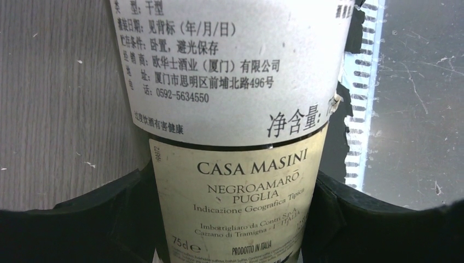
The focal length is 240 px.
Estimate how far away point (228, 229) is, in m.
0.077
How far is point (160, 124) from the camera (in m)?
0.067
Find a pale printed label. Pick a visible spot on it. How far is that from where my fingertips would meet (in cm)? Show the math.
Where the fingertips would meet: pixel (228, 161), depth ≈ 14.9 cm
Pale printed label: pixel (231, 61), depth ≈ 5.5 cm
Ahead = object depth - fingertip depth = 5.5 - 14.9 = -9.4 cm
Right of the fingertips ≈ 0.2 cm
Down from the fingertips ≈ -3.4 cm
Distance = √(ahead² + right² + down²) = √((-9.4)² + 0.2² + (-3.4)²) = 10.0 cm
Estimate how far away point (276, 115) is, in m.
0.063
